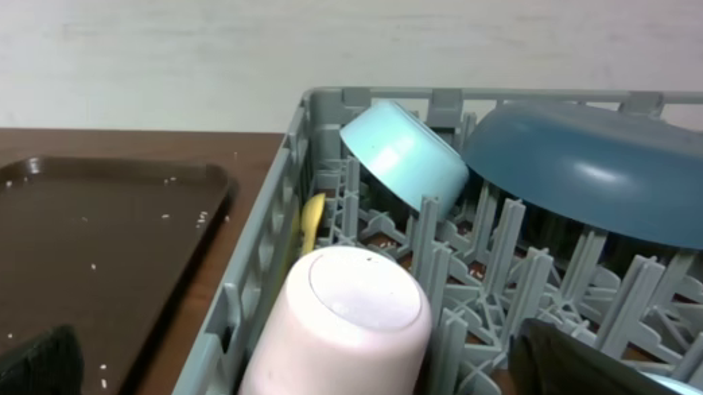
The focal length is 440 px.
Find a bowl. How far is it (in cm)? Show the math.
Position in the image: (410, 159)
Edge pixels: (358, 117), (456, 197)
Size in the image = sqrt((456 - 358)^2 + (197 - 117)^2) = 127 px
Real size: about 10.2 cm
Depth = focal length * real size / size in the image = 440 * 10.2 / 127 = 35.3 cm
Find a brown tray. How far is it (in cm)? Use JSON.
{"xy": [63, 229], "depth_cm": 43.4}
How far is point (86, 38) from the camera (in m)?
0.599
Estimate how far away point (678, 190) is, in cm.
26.2
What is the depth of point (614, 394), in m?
0.064
